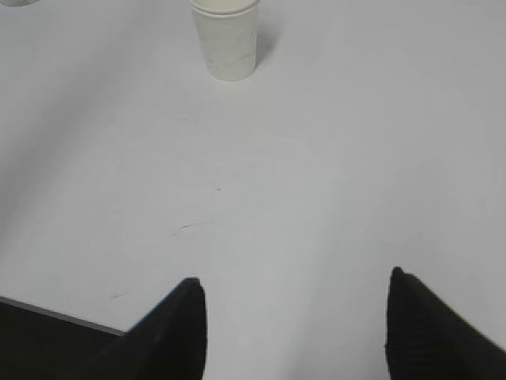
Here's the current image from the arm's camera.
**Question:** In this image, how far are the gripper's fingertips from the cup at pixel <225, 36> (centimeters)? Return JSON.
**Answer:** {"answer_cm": 37.6}

